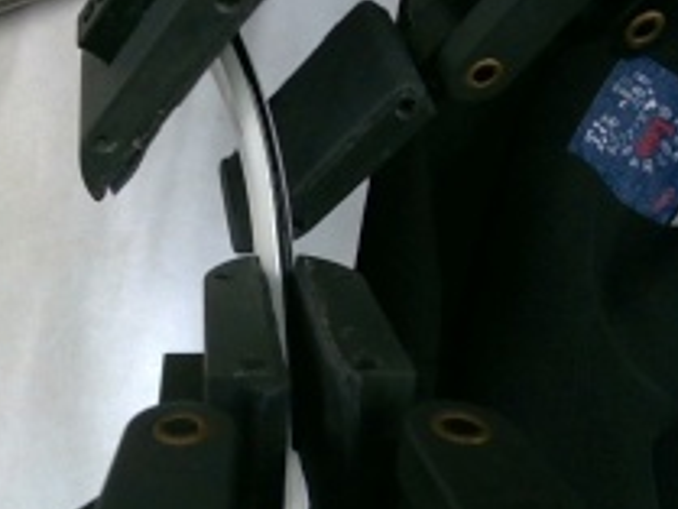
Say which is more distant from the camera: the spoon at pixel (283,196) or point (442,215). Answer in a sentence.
Out of the spoon at pixel (283,196) and point (442,215), the one further from the camera is point (442,215).

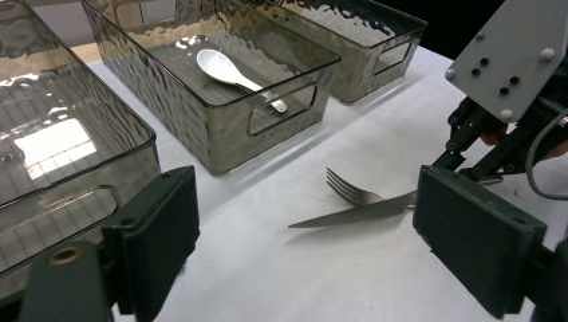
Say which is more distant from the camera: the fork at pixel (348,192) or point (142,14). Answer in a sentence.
Out of the fork at pixel (348,192) and point (142,14), the one further from the camera is point (142,14).

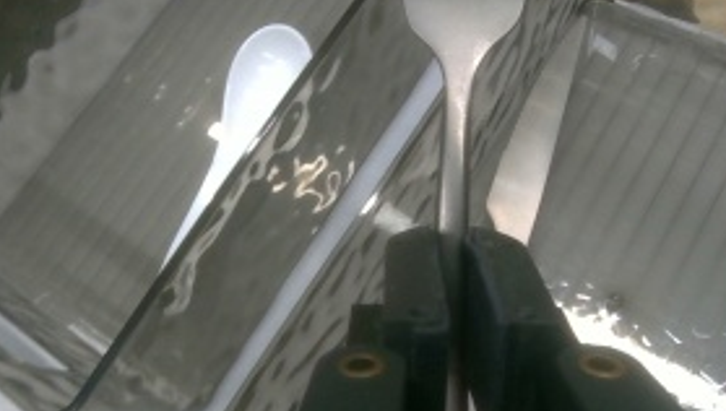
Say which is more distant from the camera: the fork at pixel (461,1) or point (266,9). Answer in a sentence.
Out of the fork at pixel (461,1) and point (266,9), the one further from the camera is point (266,9).

